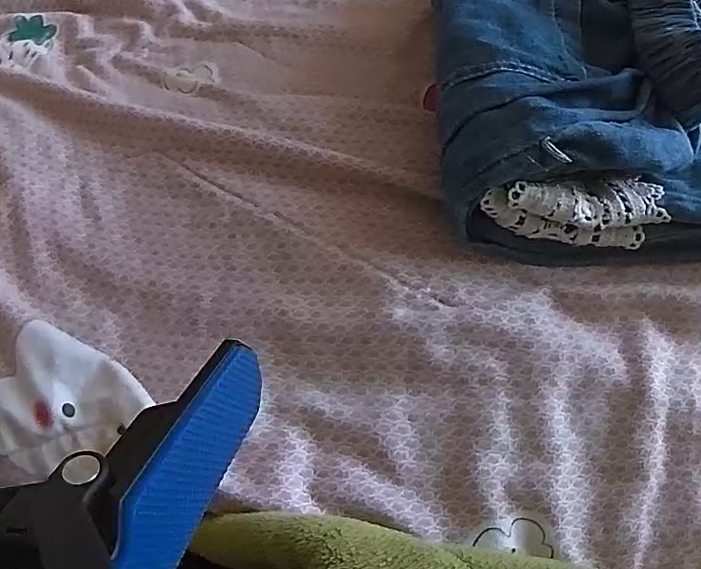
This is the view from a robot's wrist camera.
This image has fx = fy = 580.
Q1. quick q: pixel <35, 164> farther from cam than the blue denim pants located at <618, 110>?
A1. Yes.

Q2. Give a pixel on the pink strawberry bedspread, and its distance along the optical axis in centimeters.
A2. <217, 138>, 24 cm

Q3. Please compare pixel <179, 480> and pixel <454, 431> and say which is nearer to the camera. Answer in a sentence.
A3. That's pixel <179, 480>.

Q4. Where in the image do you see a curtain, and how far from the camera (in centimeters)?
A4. I can't answer that: there isn't a curtain in the photo.

